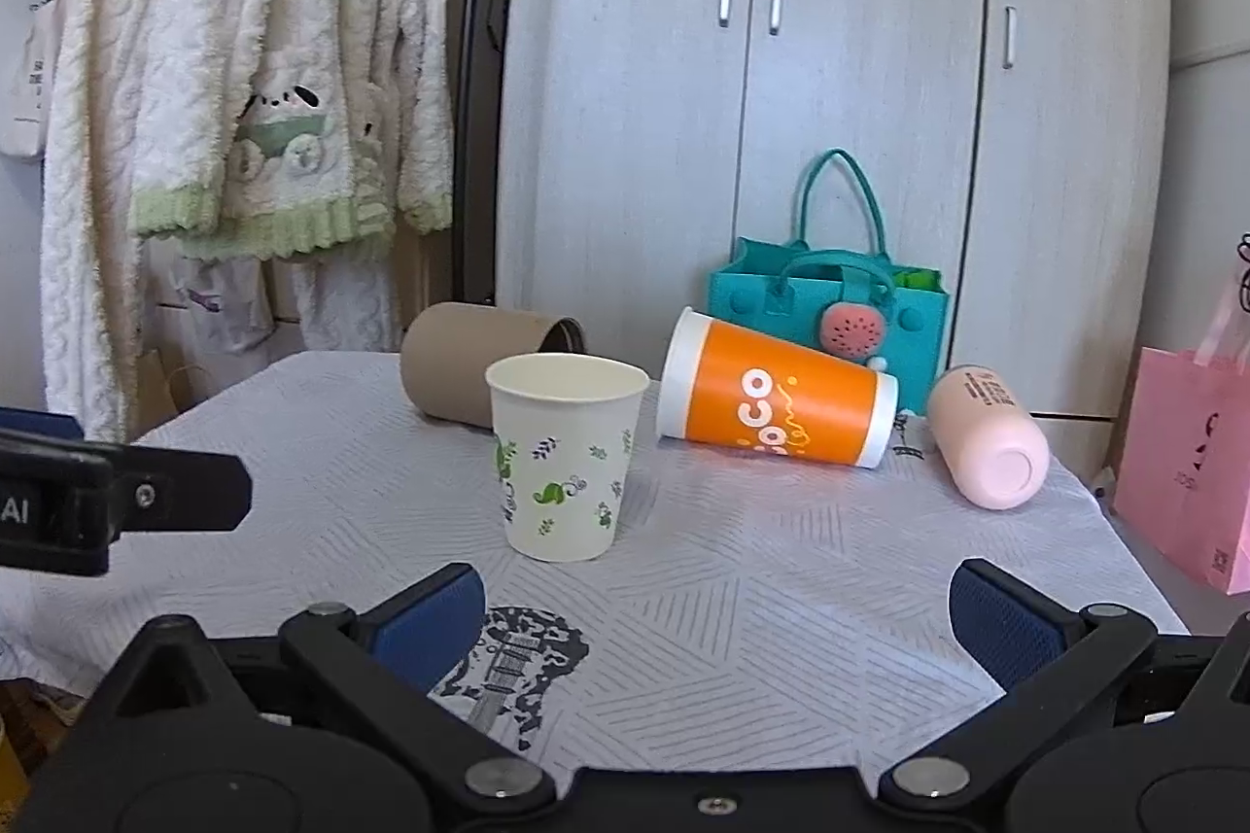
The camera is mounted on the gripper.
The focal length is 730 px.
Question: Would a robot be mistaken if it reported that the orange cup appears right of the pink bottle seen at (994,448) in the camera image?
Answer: yes

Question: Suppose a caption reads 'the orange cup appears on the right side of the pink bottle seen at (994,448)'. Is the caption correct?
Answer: no

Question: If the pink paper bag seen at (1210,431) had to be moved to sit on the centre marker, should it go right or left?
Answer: left

